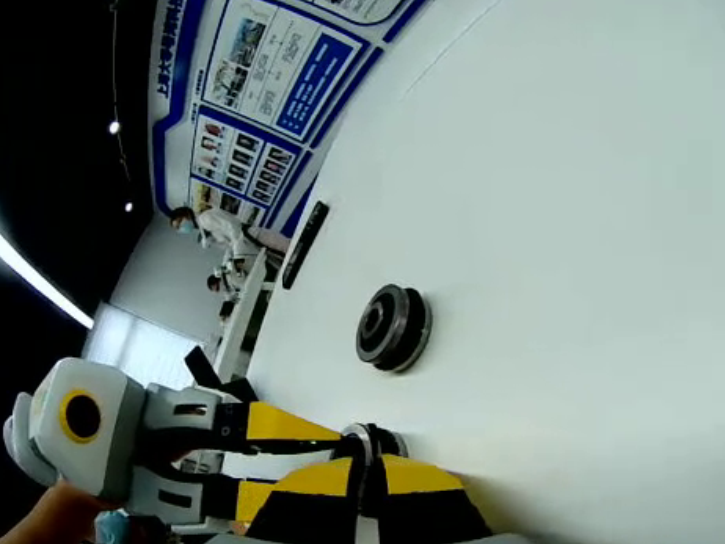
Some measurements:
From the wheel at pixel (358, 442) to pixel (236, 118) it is 301 centimetres.
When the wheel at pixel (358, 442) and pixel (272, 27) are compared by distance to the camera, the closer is the wheel at pixel (358, 442).
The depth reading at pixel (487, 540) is 5 centimetres.
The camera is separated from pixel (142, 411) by 15 centimetres.
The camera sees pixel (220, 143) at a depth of 281 centimetres.
